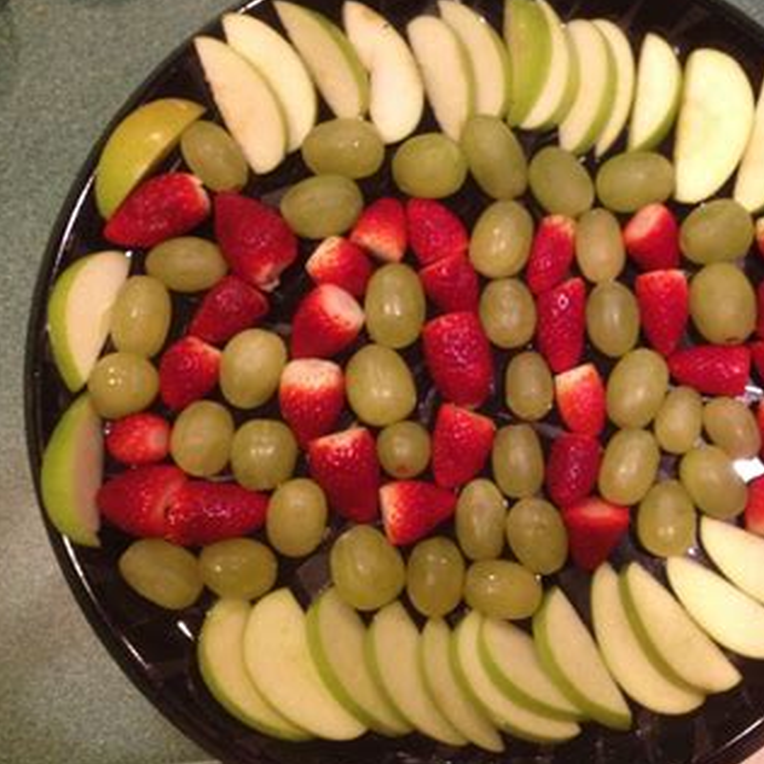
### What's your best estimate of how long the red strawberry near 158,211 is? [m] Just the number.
0.047

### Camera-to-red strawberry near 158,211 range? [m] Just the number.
0.694

